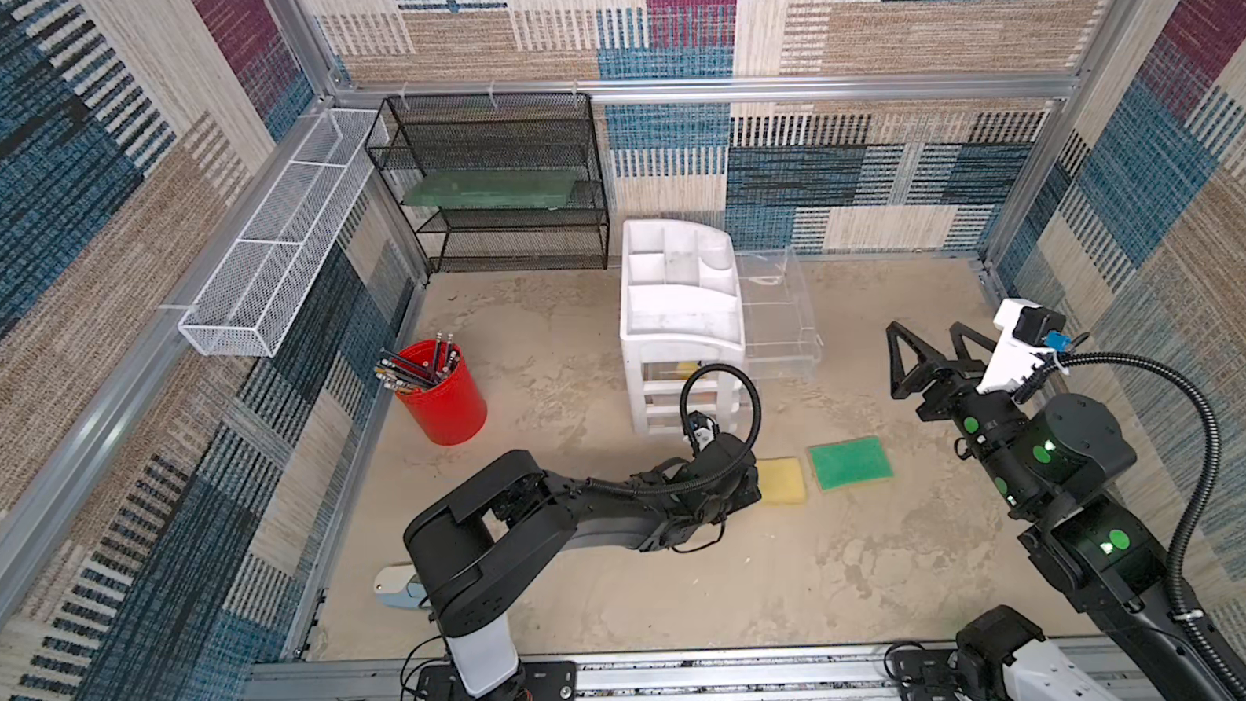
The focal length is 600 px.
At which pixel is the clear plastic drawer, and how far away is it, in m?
(782, 340), 0.934 m
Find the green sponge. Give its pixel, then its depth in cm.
(844, 463), 93.0 cm
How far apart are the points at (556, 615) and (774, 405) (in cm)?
46.3
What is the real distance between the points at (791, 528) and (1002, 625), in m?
0.291
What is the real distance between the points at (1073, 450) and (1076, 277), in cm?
69.5
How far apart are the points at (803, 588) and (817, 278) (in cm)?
59.6
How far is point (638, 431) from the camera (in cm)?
97.7
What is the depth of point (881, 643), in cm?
79.0
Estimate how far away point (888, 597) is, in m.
0.825
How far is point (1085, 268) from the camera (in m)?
0.991
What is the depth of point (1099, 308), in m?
0.962
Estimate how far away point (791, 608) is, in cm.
81.9
